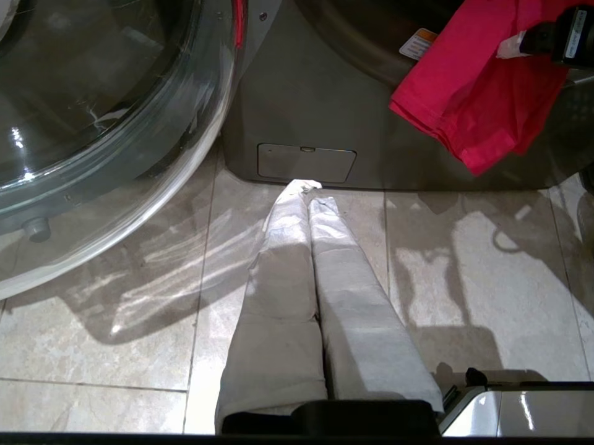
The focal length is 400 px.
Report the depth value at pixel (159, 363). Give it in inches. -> 24.9
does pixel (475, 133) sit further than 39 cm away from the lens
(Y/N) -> Y
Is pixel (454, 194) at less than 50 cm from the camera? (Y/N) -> N
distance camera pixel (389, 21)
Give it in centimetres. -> 46.4
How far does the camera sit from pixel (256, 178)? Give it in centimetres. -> 75.4
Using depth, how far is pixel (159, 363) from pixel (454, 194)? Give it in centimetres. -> 62.5
